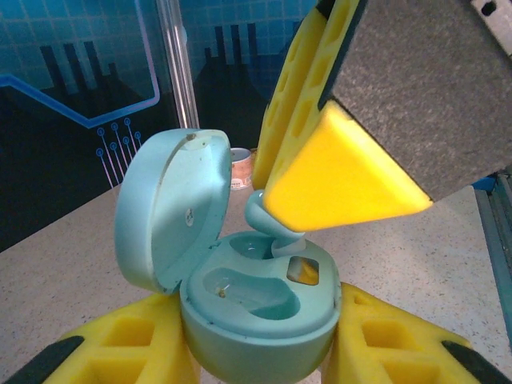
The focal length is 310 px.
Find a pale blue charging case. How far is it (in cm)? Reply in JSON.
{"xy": [260, 326], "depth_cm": 6.0}
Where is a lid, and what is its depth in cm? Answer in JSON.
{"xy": [173, 198], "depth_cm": 8.4}
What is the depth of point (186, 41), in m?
0.776
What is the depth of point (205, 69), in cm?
79.1
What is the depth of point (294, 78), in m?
0.102
